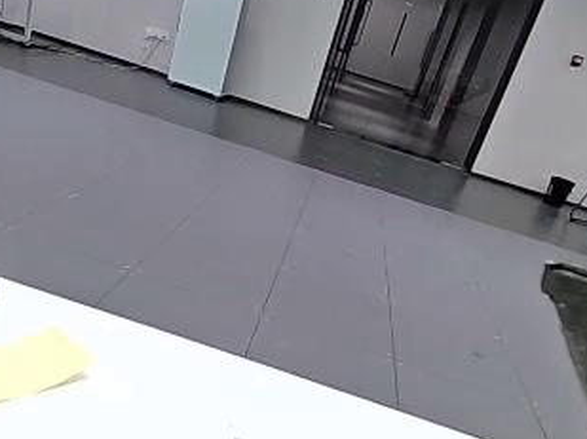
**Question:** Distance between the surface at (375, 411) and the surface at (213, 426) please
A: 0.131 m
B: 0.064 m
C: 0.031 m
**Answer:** A

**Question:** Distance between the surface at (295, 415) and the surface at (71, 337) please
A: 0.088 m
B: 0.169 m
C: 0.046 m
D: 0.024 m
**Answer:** B

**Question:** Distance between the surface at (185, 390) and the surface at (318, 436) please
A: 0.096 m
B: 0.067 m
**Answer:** A

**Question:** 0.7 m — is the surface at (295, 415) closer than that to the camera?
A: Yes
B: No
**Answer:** A

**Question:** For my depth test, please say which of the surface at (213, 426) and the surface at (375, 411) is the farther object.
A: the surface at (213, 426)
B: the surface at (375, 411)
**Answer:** B

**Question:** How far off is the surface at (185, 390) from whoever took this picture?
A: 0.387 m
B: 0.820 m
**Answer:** A

